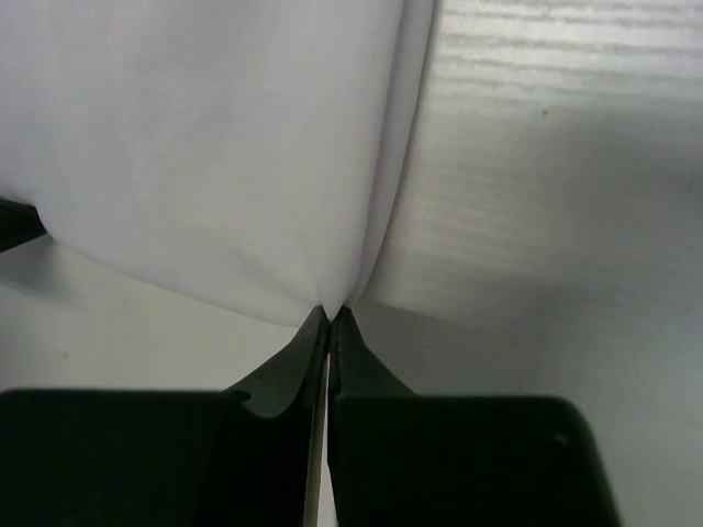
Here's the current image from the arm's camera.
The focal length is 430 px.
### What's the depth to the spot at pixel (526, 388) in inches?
5.4

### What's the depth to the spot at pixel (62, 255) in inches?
9.3

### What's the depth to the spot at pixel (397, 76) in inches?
4.8

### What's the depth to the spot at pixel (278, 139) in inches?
5.7

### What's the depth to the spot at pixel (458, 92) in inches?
4.7

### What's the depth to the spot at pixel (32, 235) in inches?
8.9

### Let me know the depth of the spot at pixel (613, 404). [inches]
4.9

